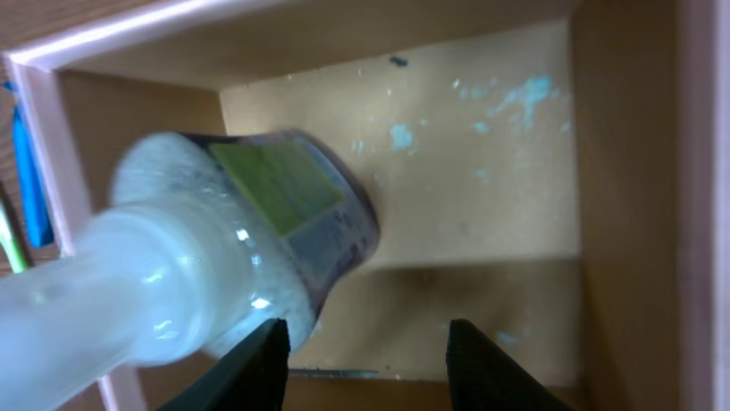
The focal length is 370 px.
how far from the box seen at (x=493, y=107) are the gripper tips right now
Answer in centimeters. Roughly is fine.
13
